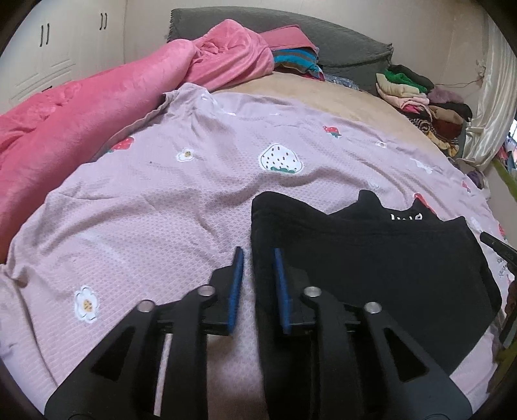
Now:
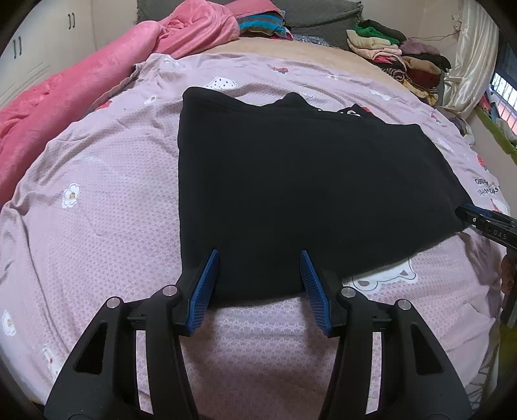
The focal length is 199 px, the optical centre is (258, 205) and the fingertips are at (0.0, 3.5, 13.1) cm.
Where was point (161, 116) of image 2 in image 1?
[211, 211]
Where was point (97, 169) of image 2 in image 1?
[121, 277]
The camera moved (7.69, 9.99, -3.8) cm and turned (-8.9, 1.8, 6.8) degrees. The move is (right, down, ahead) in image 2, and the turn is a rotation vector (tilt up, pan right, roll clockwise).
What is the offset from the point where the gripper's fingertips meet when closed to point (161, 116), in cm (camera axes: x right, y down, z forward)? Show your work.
In image 1: (211, 211)
Lens distortion: too large to triangulate
Depth by eye ≈ 22.1 cm
Right of the camera ≈ -12.7 cm
Down from the camera ≈ -11.7 cm
From the fingertips = (right, down, depth) - fingertips = (-12.7, -11.7, 22.1) - (0.0, 3.5, 13.1) = (-12.7, -15.2, 9.0) cm
Would the fingertips close on that exact spot? no
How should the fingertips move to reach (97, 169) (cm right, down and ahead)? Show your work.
In image 1: (121, 277)
Lens distortion: too large to triangulate
Depth by eye ≈ 18.0 cm
Right of the camera ≈ -19.4 cm
Down from the camera ≈ -4.3 cm
From the fingertips = (right, down, depth) - fingertips = (-19.4, -4.3, 18.0) - (0.0, 3.5, 13.1) = (-19.4, -7.8, 4.9) cm
Would the fingertips close on that exact spot? no
